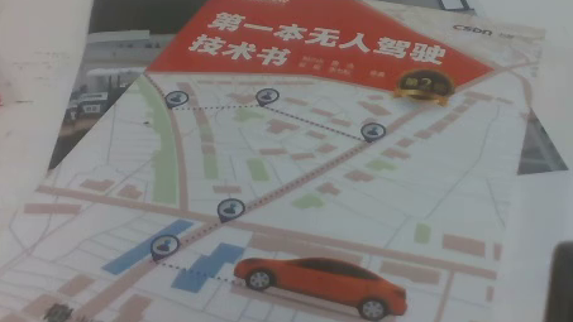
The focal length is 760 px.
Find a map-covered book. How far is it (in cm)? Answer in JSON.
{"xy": [254, 264], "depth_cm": 27.9}
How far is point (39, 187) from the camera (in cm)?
31.6
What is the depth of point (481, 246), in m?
0.288
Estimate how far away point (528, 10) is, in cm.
42.6
